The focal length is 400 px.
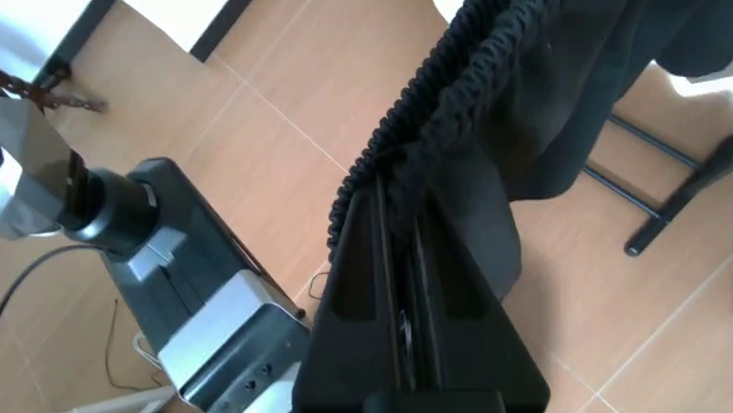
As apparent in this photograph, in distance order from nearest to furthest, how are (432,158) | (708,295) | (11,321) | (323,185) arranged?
(432,158) → (708,295) → (323,185) → (11,321)

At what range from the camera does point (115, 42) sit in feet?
6.798

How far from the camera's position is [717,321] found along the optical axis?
99.5 cm

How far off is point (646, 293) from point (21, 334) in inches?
103.01

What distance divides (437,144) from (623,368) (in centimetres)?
121.3

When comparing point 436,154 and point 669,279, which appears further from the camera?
point 669,279

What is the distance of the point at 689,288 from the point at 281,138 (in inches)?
53.96

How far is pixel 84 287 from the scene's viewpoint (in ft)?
6.113

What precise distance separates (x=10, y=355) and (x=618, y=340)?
2593 mm

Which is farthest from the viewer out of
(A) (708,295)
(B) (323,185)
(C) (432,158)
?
(B) (323,185)

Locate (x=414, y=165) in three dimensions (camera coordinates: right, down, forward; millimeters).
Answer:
(14, -12, 116)

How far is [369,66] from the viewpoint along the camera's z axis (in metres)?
1.504

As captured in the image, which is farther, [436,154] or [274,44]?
[274,44]

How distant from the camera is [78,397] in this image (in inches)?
68.67

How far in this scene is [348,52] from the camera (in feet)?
5.078

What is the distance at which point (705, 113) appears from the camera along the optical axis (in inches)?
43.32

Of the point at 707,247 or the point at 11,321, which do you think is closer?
the point at 707,247

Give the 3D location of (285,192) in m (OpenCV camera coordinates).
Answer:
(-0.306, -0.050, 1.524)

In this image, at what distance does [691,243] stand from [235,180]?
4.924 feet

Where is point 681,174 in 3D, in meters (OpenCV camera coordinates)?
(0.853, -0.087, 1.088)

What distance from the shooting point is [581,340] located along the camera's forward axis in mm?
1087

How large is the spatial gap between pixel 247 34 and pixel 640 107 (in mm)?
1508

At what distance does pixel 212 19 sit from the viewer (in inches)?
66.26
